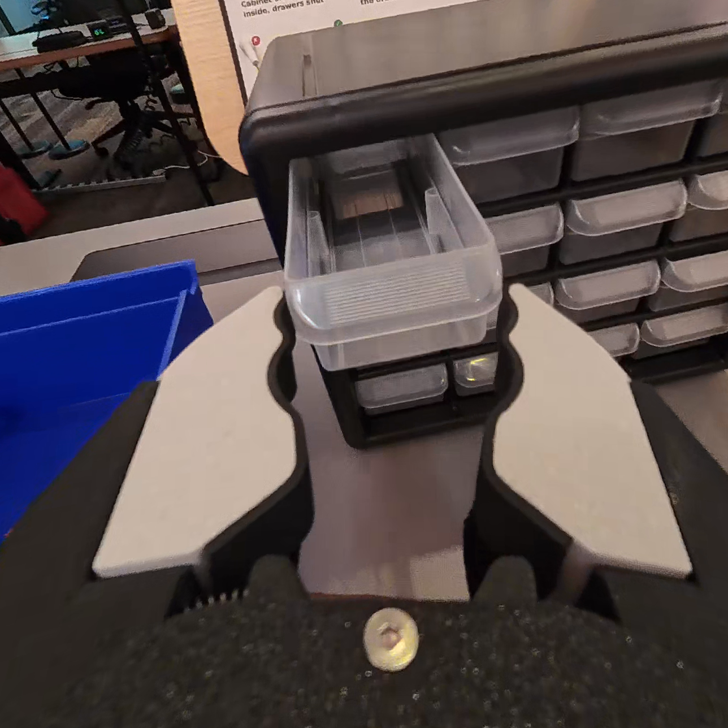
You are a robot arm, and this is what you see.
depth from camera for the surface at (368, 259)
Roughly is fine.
approx. 15 cm

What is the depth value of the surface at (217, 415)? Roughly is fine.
approx. 9 cm

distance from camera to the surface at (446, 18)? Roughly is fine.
approx. 22 cm

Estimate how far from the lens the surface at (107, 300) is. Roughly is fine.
approx. 33 cm

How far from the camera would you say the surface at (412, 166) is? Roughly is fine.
approx. 18 cm

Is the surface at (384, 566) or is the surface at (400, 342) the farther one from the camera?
the surface at (384, 566)

